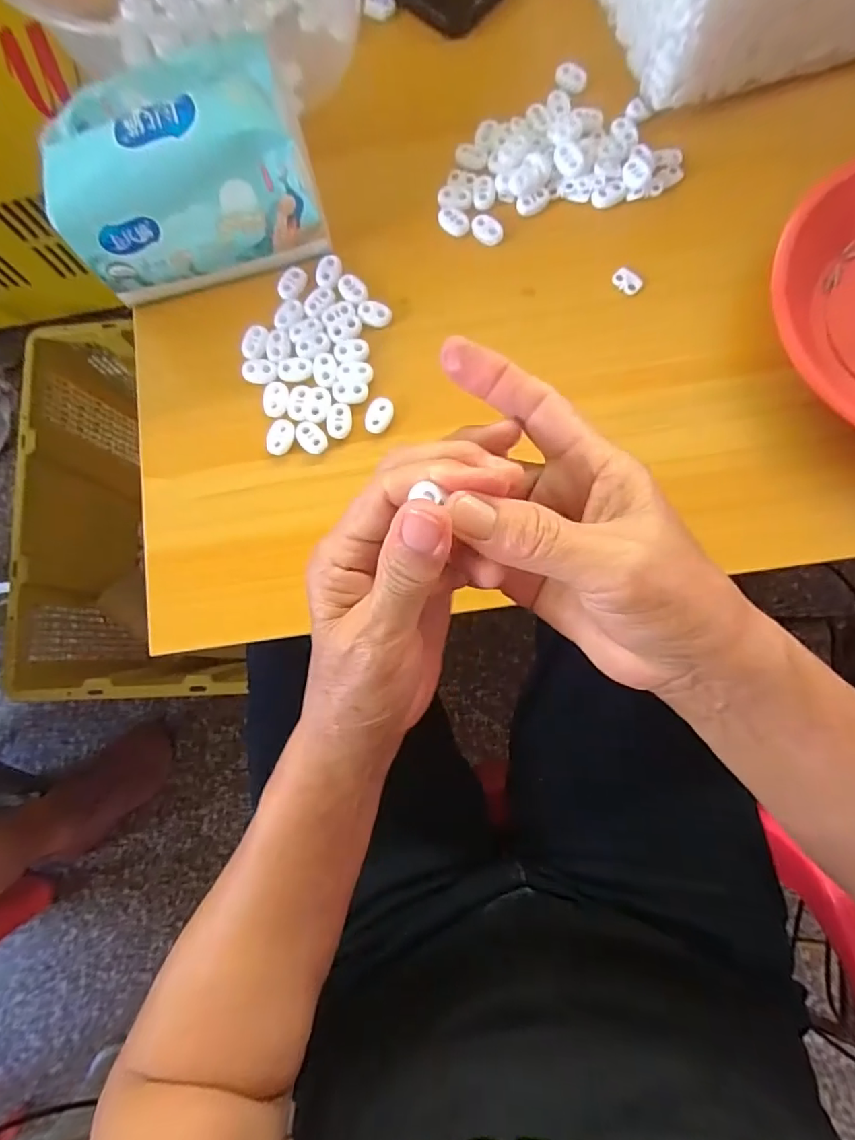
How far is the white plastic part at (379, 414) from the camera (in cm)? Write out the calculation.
Endpoints: (379, 397), (379, 435)
Real size ≈ 2.4 cm
Apparent size = 435 - 397 = 38 px
Focal length ≈ 530 px
Distance from the camera = focal length * real size / apparent size = 530 * 2.4 / 38 = 33.5 cm
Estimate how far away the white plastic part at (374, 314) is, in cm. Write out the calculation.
Endpoints: (357, 314), (392, 314)
Real size ≈ 2.2 cm
Apparent size = 392 - 357 = 35 px
Distance from the camera = focal length * real size / apparent size = 530 * 2.2 / 35 = 33.3 cm
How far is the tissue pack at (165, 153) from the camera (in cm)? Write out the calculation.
Endpoints: (44, 210), (302, 138)
Real size ≈ 15.8 cm
Apparent size = sqrt((302 - 44)^2 + (210 - 138)^2) = 268 px
Distance from the camera = focal length * real size / apparent size = 530 * 15.8 / 268 = 31.2 cm
